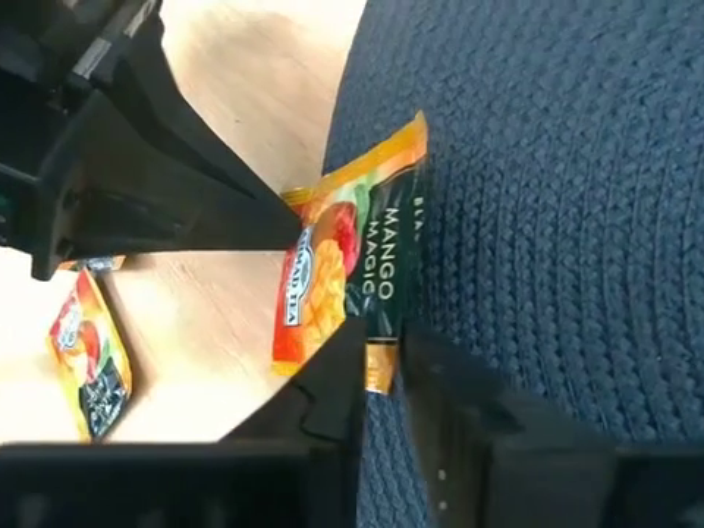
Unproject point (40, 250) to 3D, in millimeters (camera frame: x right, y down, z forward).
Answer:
(-83, -4, 125)

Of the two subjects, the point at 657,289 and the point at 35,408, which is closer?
the point at 657,289

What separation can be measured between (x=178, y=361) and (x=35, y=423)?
0.145 m

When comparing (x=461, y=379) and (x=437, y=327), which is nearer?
(x=461, y=379)

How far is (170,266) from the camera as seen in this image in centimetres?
20.8

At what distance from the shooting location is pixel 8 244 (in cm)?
12.3

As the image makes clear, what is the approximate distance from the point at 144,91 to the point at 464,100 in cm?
8.9

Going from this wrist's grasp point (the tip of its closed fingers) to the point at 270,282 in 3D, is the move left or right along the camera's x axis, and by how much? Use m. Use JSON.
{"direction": "left", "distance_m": 0.039}

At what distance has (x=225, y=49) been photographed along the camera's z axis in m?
0.194

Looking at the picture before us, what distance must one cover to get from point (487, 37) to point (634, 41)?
3.6 centimetres

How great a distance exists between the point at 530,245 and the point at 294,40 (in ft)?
0.373

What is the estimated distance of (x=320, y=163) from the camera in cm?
16.2

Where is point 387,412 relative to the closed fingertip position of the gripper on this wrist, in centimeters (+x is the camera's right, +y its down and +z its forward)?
(0.2, 2.5, 3.1)

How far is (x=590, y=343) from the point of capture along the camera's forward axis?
0.111m

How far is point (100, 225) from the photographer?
13.6 centimetres

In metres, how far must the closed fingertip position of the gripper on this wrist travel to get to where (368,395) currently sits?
0.041

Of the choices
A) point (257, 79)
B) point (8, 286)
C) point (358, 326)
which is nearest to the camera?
point (358, 326)

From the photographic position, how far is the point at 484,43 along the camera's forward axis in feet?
0.423

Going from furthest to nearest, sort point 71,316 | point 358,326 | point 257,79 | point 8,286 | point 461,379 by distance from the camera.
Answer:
point 8,286, point 71,316, point 257,79, point 358,326, point 461,379

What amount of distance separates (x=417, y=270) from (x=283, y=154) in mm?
70

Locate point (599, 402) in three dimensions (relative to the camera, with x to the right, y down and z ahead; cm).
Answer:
(5.7, 3.2, 10.9)

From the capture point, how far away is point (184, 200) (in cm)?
14.1

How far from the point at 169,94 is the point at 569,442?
13.6 centimetres

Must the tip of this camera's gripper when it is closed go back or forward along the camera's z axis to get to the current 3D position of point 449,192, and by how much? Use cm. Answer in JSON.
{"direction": "forward", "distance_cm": 2.4}

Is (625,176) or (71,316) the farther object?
(71,316)

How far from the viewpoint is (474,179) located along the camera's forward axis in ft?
0.423

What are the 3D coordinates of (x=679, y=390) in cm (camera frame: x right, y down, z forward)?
(6.9, 2.7, 10.1)
